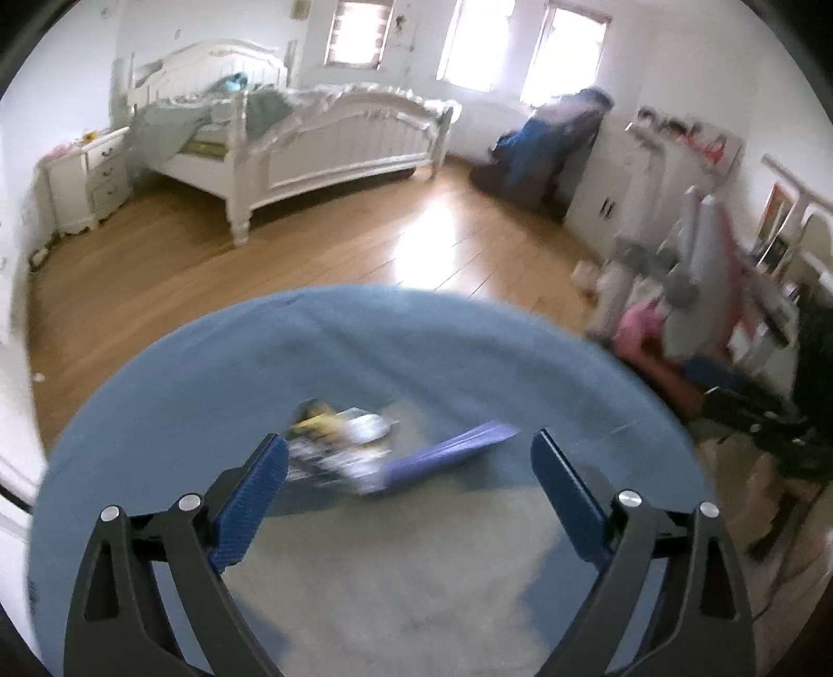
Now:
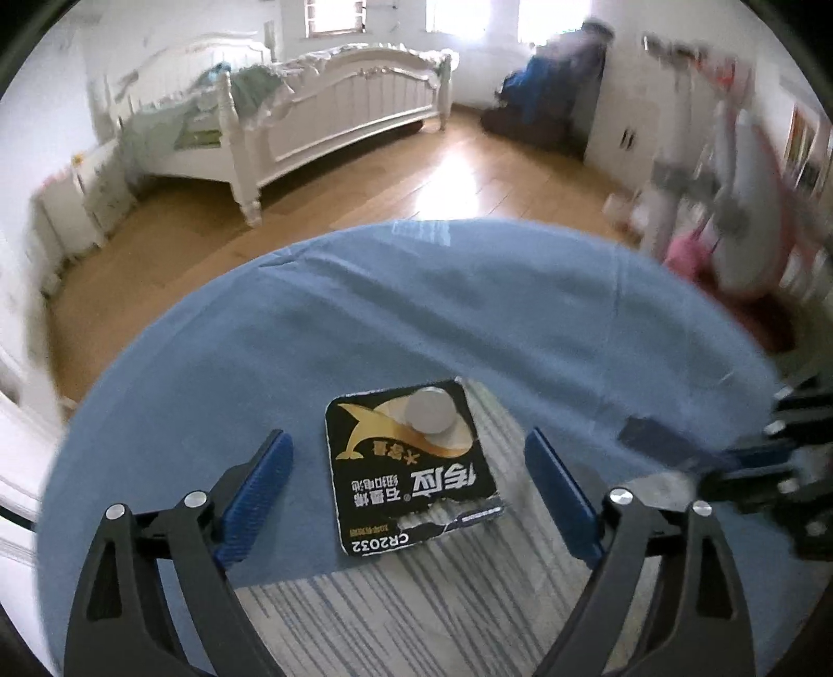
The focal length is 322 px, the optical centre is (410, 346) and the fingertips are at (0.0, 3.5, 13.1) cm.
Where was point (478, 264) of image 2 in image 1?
[424, 327]
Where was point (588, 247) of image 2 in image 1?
[512, 320]
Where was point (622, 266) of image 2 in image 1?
[539, 336]
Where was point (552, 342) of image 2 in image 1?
[466, 388]
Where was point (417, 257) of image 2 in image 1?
[378, 317]
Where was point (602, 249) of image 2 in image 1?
[525, 322]
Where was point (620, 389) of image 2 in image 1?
[518, 427]
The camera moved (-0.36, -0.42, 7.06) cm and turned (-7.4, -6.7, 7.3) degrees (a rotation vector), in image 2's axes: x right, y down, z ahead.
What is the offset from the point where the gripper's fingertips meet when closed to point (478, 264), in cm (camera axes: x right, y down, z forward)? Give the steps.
In image 1: (424, 327)
Lens distortion: too large to triangulate
Depth by eye ≈ 17.5 cm
Right of the camera ≈ 3.9 cm
Down from the camera ≈ -4.6 cm
Offset = (right, down, depth) − fingertips = (3.9, -4.6, 17.5) − (0.0, 3.5, 13.1) = (3.9, -8.1, 4.4) cm
Would the fingertips close on that exact spot? no
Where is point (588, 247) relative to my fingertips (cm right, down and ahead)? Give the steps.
In image 1: (512, 320)
Lens distortion: too large to triangulate
Depth by eye ≈ 19.5 cm
Right of the camera ≈ 12.7 cm
Down from the camera ≈ -7.1 cm
Offset = (right, down, depth) − fingertips = (12.7, -7.1, 19.5) − (0.0, 3.5, 13.1) = (12.7, -10.6, 6.4) cm
Would the fingertips close on that exact spot? no
